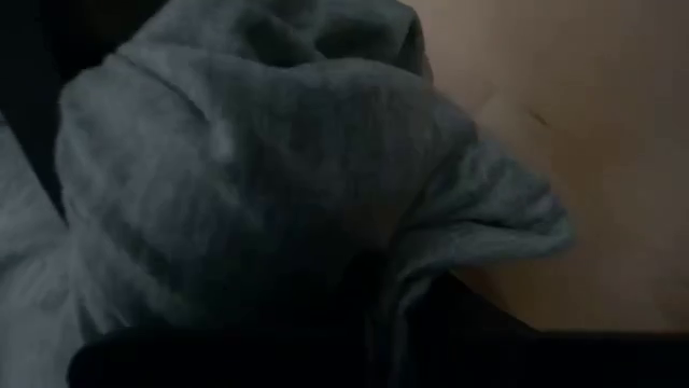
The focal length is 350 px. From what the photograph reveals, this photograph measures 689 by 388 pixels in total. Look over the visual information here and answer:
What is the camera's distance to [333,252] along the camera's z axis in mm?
93

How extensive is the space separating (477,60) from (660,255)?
0.335ft

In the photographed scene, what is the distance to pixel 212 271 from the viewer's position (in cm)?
8.5

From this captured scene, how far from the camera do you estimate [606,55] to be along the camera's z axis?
0.121 meters

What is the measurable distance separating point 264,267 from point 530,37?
13.7cm

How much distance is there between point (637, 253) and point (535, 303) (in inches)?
1.39

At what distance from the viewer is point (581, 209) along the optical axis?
11.9 cm

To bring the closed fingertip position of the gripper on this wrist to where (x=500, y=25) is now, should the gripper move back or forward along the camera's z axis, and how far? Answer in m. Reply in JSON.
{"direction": "forward", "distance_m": 0.043}

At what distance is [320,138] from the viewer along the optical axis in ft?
0.290

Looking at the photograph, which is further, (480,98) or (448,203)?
(480,98)

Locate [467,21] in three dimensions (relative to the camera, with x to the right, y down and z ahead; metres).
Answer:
(0.058, -0.083, 0.165)

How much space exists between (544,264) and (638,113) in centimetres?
5.8

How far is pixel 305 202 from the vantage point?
0.291 feet

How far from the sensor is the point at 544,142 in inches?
5.17

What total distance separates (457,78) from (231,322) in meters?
0.142

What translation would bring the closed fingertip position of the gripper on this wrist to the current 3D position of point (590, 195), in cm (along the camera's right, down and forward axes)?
(7.3, -1.8, 0.8)

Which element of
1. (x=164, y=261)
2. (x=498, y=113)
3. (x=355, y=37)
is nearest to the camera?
(x=164, y=261)

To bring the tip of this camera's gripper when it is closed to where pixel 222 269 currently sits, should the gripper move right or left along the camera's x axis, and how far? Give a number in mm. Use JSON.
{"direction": "left", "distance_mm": 41}

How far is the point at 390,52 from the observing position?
0.117 m

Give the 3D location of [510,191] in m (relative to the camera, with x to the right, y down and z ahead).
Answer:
(0.047, -0.001, 0.098)

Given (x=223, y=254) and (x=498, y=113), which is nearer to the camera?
(x=223, y=254)

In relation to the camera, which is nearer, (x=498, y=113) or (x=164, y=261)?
(x=164, y=261)

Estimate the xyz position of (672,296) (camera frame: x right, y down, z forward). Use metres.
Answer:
(0.094, 0.029, 0.099)

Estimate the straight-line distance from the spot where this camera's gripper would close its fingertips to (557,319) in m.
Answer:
0.068

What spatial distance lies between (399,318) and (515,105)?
0.344 ft

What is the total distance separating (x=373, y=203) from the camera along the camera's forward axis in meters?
0.093

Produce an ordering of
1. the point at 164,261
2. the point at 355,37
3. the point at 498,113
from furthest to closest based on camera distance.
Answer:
the point at 498,113 → the point at 355,37 → the point at 164,261
